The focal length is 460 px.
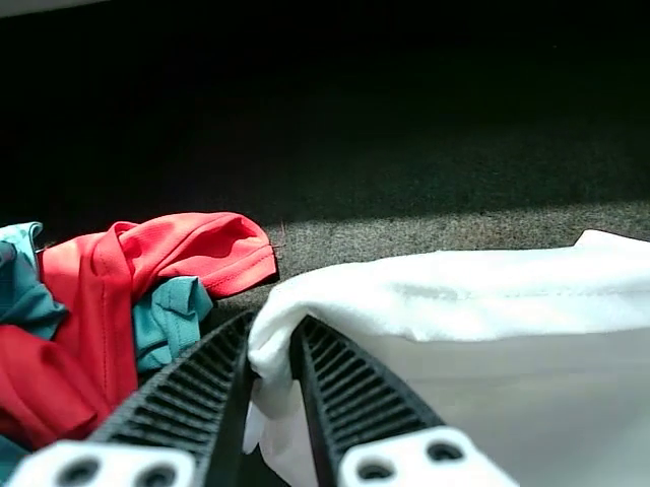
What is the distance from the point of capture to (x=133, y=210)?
1.071 feet

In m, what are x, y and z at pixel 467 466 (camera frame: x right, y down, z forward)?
(0.024, 0.036, 0.072)

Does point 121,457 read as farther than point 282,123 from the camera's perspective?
No

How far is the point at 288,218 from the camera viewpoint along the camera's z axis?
0.296 metres

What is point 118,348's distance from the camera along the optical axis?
0.807 feet

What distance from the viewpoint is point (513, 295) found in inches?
5.73

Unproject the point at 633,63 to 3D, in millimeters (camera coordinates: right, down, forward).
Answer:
(194, -105, 280)

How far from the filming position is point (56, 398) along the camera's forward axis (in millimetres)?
202

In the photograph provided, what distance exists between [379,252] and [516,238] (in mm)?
75

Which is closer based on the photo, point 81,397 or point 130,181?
point 81,397

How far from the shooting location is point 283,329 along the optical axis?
0.400ft

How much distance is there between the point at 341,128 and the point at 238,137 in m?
0.076

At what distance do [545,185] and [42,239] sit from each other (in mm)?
336

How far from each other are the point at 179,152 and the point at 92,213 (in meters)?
0.075

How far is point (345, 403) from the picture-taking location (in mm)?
91

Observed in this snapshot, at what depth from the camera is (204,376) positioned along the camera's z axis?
98mm
